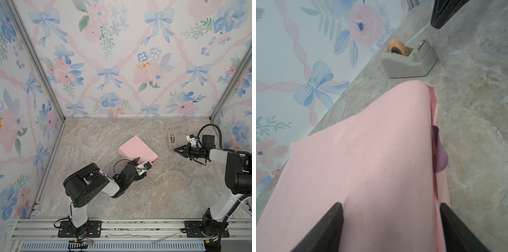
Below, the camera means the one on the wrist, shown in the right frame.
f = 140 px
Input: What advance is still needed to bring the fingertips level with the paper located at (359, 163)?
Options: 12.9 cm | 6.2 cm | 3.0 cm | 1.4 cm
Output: 3.0 cm
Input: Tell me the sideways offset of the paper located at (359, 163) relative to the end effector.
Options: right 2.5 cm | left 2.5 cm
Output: left 2.5 cm
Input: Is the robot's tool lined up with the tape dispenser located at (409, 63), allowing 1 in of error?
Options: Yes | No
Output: No
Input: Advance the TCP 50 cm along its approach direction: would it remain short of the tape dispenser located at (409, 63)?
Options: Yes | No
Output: No
